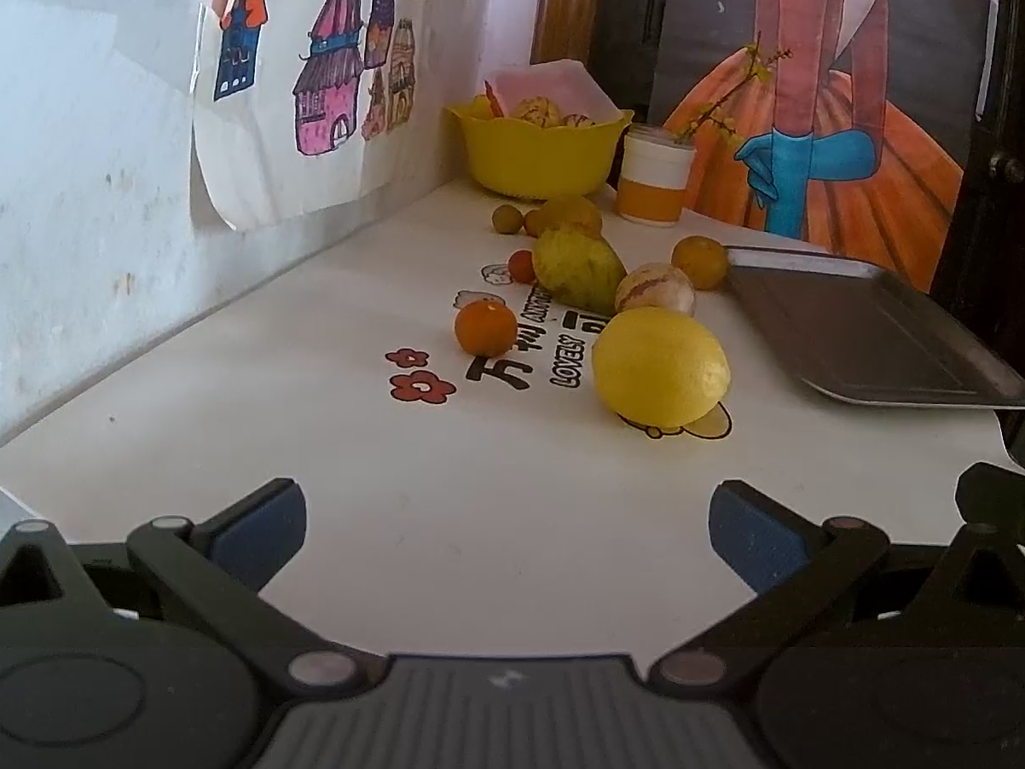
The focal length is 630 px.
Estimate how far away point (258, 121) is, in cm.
33.5
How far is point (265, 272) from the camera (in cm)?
38.9
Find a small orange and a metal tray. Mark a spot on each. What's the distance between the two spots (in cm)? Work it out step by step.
Small orange: at (485, 326), depth ≈ 32.9 cm
Metal tray: at (845, 326), depth ≈ 45.5 cm
Gap across the image ≈ 28.3 cm
Depth gap = 45.5 - 32.9 = 12.6 cm
Distance = sqrt(gap across the image^2 + depth gap^2) = sqrt(28.3^2 + 12.6^2) = 31.0 cm
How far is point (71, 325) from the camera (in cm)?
22.6
